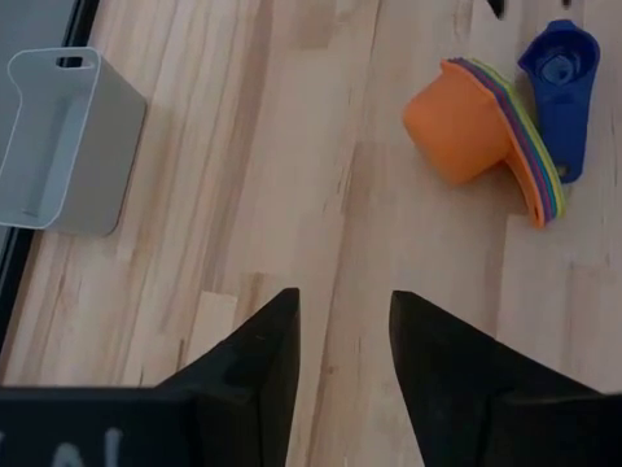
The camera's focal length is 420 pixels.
In the actual world, the pale basket at pixel (x=55, y=144) is how far from the dark blue cup at pixel (x=560, y=78)?
A: 560 mm
B: 259 mm
A: 560 mm
Distance to the pale basket at pixel (x=55, y=144) exceeds distance to the surface at (x=154, y=238) by how much?
A: 42 mm
B: 72 mm
B: 72 mm
So how far away from us is the surface at (x=620, y=389) in this picture?
A: 302 mm
B: 574 mm
A: 302 mm
Camera-to-dark blue cup at pixel (x=560, y=78) range?
A: 346 mm
B: 72 mm
C: 33 mm
D: 158 mm
A: 346 mm
